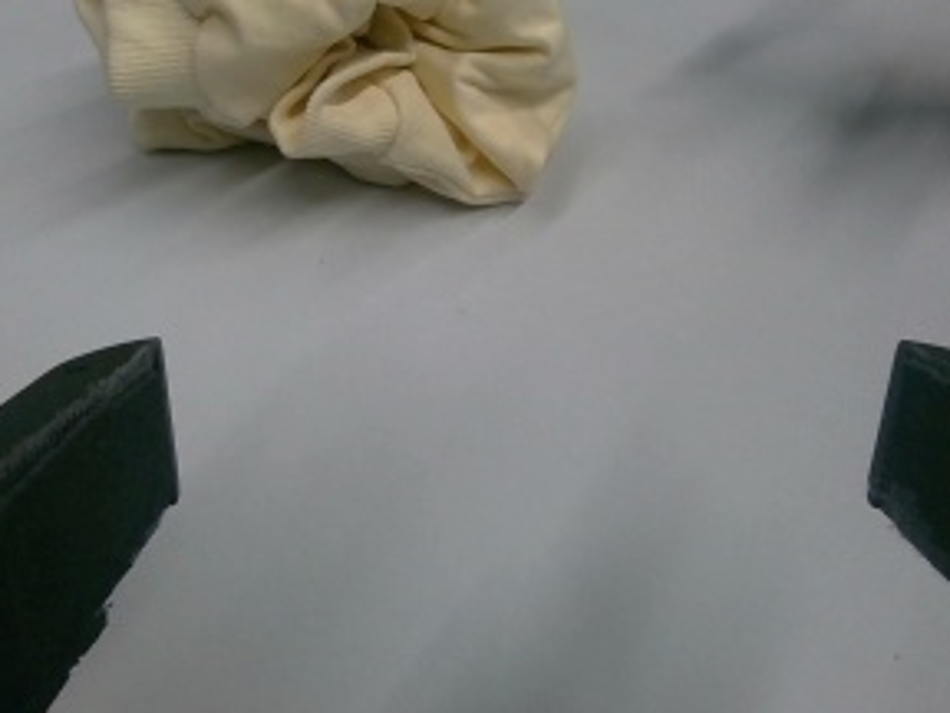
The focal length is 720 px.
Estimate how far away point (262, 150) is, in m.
0.272
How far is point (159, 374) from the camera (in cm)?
8.0
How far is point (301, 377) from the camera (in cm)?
19.9
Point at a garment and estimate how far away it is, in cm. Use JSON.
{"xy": [328, 77], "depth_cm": 22.9}
